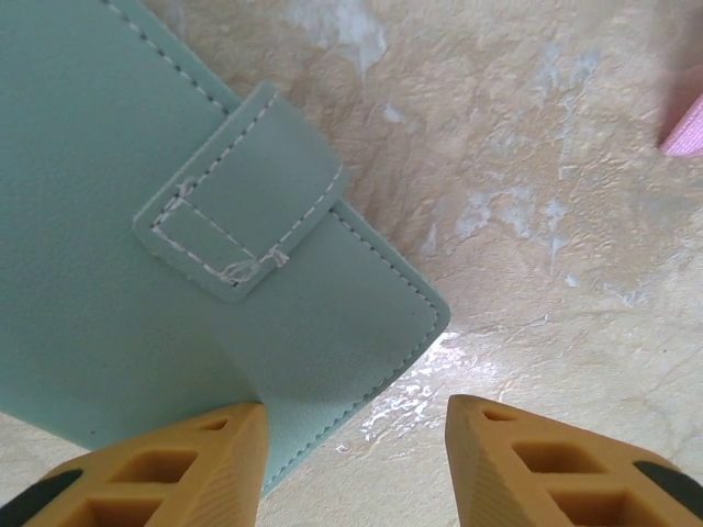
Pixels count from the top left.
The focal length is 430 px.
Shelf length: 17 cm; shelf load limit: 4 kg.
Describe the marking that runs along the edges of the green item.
a line of dashed stitching
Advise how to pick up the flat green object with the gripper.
Close the jaws gently around an edge and avoid snagging the loose threads on the strap.
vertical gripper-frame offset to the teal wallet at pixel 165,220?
up: 4.8 cm
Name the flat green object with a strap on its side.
a wallet or folio-style case
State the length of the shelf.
The shelf is 17 cm long.
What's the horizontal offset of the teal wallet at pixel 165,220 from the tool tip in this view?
left: 3.0 cm
